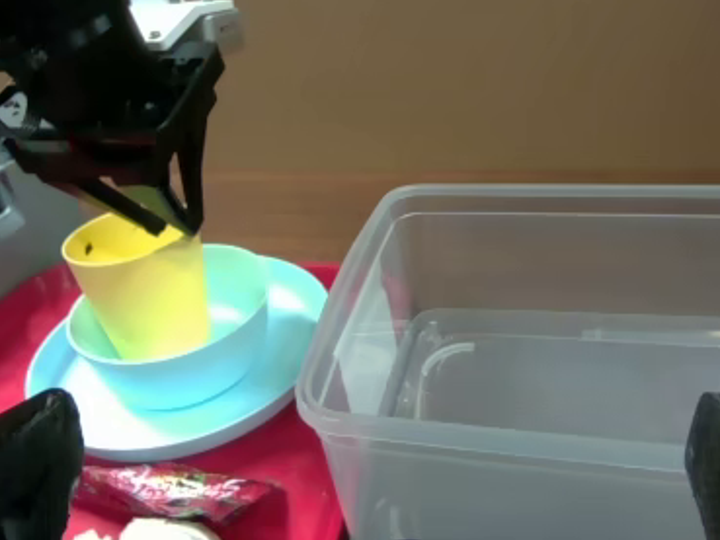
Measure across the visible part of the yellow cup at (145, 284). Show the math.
True span: about 6.2 cm
Endpoints: (84, 291), (203, 279)
Span in the image = sqrt((203 - 84)^2 + (291 - 279)^2) = 120 px
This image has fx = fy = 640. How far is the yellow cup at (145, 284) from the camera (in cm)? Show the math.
Distance from the camera = focal length * true span / span in the image = 640 * 6.2 / 120 = 33.1 cm
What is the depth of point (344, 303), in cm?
27.1
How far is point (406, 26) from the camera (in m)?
0.582
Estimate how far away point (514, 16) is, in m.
0.558
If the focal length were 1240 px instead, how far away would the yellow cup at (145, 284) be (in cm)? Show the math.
Distance from the camera = focal length * true span / span in the image = 1240 * 6.2 / 120 = 64.1 cm
